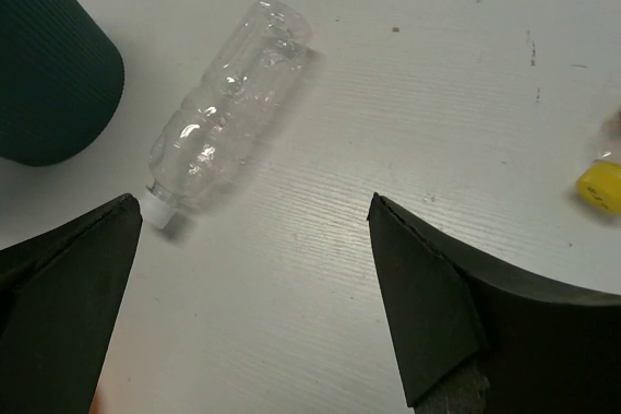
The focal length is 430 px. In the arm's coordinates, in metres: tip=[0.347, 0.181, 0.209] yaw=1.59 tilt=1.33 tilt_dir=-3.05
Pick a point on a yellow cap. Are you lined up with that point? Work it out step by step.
Yellow cap: pixel (597, 185)
Where the gripper would land if lowered straight down: (337, 286)
Error right in the image ≈ 0.172 m
Error up in the image ≈ 0.052 m
Image right, in the arm's axes = (cos(yaw), sin(yaw)) = (cos(1.59), sin(1.59)) = (-0.019, 1.000)
Image up, in the arm's axes = (-sin(yaw), cos(yaw)) = (-1.000, -0.019)
Move = error right × image right + error up × image up = 0.172 × (-0.019, 1.000) + 0.052 × (-1.000, -0.019) = (-0.055, 0.171) m
New position = tip + move = (0.347, 0.181) + (-0.055, 0.171) = (0.292, 0.352) m
Length of the move = √((-0.055)² + 0.171²) = 0.180 m
Lined up (within 0.02 m)? 0.180 ≥ 0.02, so no
